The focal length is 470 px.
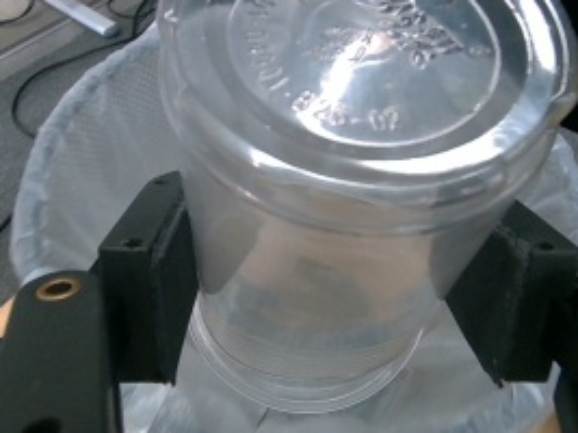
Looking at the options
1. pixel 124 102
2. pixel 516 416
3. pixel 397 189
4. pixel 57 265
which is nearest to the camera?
pixel 397 189

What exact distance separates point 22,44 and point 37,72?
17.1cm

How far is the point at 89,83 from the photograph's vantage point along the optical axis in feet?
0.714

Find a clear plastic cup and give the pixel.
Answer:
[338, 169]

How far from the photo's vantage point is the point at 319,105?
2.74 inches

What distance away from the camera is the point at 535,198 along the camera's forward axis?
0.214 metres

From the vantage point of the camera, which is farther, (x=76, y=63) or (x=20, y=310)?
(x=76, y=63)

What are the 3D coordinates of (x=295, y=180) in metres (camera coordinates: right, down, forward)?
(0.001, -0.005, 0.065)

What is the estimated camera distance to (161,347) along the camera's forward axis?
0.083 meters

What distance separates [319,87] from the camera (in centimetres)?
7.1

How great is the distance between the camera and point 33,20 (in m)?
1.722

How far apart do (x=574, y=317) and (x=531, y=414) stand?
89 mm

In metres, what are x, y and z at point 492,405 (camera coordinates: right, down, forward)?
(0.063, 0.059, 0.146)

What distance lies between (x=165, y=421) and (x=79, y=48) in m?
1.792

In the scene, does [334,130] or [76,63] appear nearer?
[334,130]

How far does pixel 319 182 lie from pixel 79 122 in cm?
18.1

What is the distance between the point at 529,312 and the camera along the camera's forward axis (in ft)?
0.265

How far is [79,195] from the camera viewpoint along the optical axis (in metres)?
0.208
